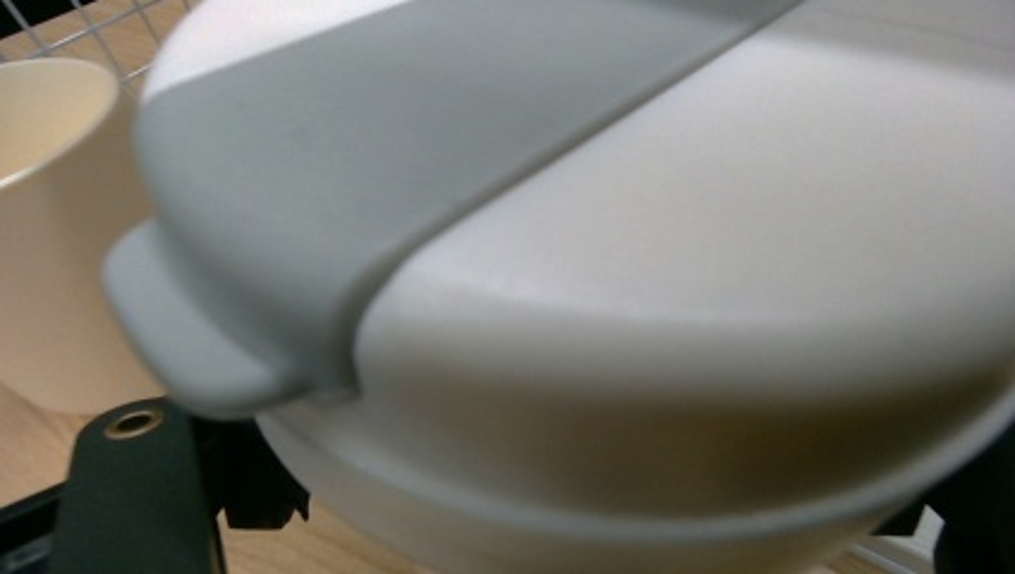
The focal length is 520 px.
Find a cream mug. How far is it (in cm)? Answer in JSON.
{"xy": [73, 192], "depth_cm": 13.1}
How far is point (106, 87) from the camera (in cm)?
15.0
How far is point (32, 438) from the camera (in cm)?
17.9
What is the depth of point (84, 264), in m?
0.141
